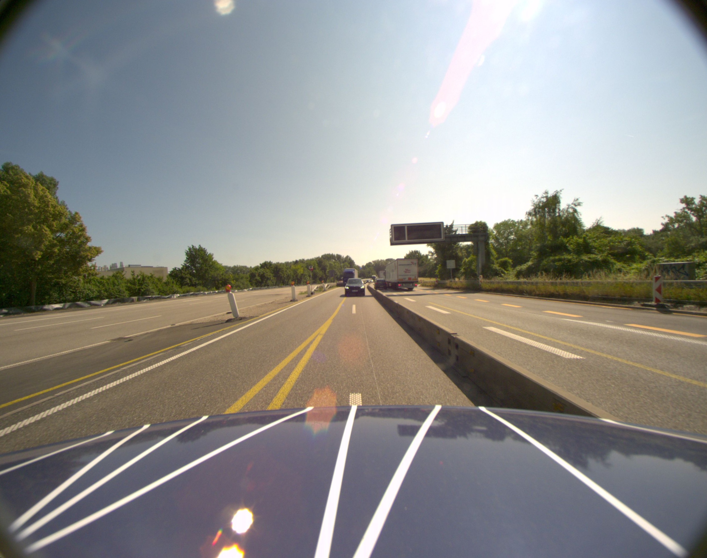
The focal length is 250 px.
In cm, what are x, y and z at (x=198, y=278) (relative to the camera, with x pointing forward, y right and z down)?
(6731, -4246, -82)

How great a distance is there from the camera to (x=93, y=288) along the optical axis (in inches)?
1089

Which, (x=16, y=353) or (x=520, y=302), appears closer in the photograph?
(x=16, y=353)

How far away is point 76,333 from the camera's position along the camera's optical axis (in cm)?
1105

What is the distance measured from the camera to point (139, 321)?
14147 millimetres

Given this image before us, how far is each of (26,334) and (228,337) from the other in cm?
1150

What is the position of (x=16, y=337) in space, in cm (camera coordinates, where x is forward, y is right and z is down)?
(1042, -1420, 235)

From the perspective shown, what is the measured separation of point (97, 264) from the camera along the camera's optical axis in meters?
25.0

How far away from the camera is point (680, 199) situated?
6328 centimetres

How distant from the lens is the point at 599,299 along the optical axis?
11922mm

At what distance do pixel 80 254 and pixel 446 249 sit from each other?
136ft

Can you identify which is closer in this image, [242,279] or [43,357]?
[43,357]

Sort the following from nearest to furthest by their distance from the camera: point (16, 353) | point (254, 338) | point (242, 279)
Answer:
point (254, 338) < point (16, 353) < point (242, 279)

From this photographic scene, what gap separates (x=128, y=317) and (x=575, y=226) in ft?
122

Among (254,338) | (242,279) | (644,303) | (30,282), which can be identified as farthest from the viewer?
(242,279)

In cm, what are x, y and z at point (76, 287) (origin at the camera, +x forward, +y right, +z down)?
(2579, -2892, 57)

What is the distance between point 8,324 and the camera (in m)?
14.6

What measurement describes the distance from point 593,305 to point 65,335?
23.5 meters

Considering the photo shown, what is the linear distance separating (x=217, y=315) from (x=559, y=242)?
28523 mm

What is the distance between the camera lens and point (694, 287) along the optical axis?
9.40 meters

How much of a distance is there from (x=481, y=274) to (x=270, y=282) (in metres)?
63.8

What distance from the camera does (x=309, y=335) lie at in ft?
25.0

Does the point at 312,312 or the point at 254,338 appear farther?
the point at 312,312
